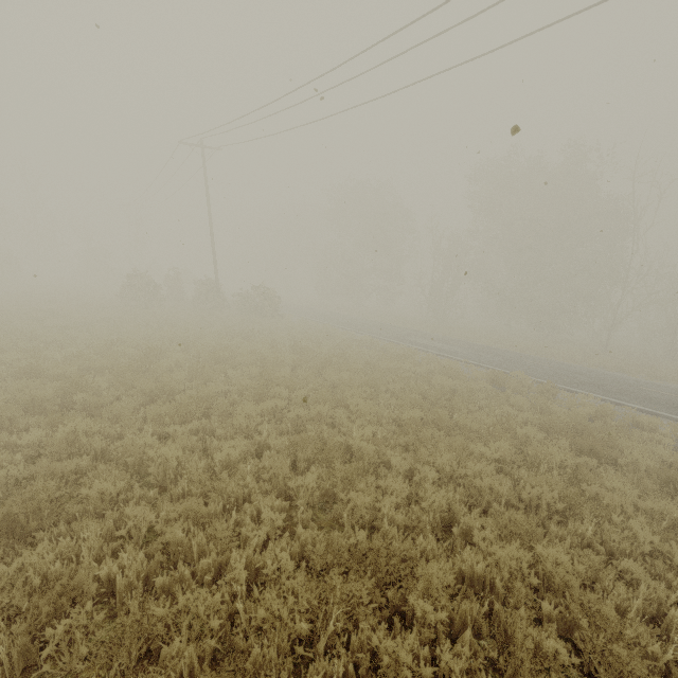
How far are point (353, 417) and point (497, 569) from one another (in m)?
4.38

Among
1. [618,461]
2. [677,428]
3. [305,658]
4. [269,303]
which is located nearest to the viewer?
[305,658]

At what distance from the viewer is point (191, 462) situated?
18.6 ft

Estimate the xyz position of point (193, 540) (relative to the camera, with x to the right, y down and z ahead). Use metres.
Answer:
(-1.79, 2.48, 4.16)

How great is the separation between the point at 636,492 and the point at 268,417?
291 inches

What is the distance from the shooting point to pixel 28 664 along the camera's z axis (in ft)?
9.82

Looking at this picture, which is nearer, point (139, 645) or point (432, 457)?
point (139, 645)

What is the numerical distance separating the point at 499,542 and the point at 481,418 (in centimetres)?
494

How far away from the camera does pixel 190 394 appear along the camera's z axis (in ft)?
28.8

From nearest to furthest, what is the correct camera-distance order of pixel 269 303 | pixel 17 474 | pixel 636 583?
pixel 636 583, pixel 17 474, pixel 269 303

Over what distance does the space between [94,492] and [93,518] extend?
37 centimetres

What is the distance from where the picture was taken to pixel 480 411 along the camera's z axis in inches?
396

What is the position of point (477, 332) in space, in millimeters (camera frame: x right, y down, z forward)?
(12311, -613, 30188)

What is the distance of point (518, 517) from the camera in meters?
4.69

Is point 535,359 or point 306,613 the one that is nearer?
point 306,613

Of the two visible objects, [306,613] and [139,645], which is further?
[306,613]

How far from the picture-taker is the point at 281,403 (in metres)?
8.36

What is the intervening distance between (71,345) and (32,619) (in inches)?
486

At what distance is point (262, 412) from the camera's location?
8.11 m

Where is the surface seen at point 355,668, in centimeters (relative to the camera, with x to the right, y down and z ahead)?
(15, 309, 318)

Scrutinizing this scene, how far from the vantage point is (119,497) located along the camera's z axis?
15.8 feet

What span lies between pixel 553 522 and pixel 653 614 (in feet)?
4.70
